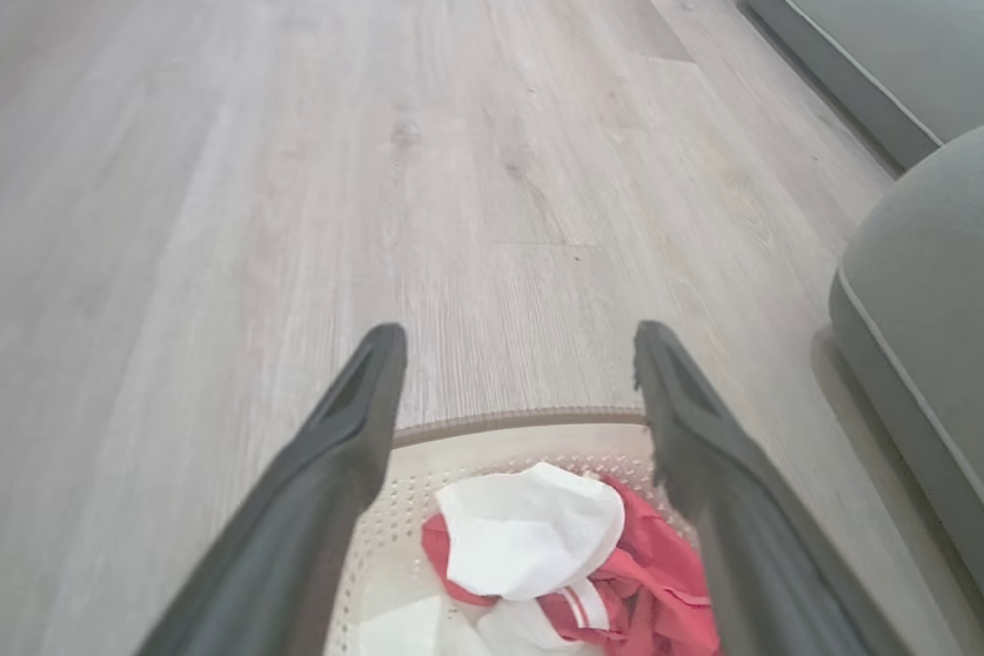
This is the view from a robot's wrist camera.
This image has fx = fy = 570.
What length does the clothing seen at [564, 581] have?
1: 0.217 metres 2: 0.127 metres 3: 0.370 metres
2

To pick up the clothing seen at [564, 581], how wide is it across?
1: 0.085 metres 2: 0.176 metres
1

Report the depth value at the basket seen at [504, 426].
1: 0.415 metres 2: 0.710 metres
1

